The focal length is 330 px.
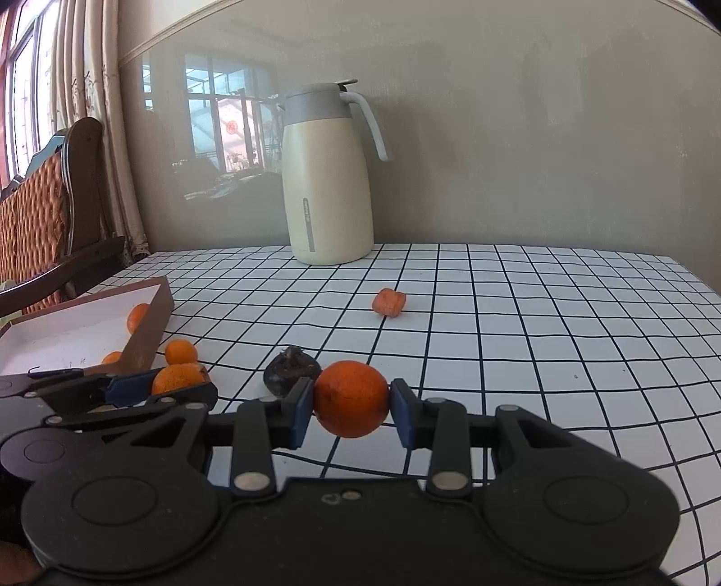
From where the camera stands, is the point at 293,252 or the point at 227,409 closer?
the point at 227,409

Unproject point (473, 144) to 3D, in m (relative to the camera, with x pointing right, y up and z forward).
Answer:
(0.196, 0.262, 0.478)

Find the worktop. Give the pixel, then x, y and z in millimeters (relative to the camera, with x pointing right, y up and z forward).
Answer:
(541, 361), at (157, -46, 247)

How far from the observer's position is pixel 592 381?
0.694ft

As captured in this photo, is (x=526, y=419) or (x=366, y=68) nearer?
(x=526, y=419)

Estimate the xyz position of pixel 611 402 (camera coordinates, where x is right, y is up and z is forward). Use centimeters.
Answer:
(19.1, -7.1, 18.7)

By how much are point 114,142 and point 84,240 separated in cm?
25.3

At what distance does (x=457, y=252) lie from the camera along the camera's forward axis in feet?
1.619

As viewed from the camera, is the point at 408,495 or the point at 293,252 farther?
the point at 293,252

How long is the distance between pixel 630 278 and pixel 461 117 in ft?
1.181

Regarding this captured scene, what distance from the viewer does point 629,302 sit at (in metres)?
0.303

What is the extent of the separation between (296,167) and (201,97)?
0.360 metres

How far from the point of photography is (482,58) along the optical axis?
0.404 metres

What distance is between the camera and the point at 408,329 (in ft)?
1.041

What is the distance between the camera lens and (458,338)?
0.293 m

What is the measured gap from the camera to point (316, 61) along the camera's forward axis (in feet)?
1.565

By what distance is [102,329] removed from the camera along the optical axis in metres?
0.369

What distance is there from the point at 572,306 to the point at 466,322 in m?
0.133
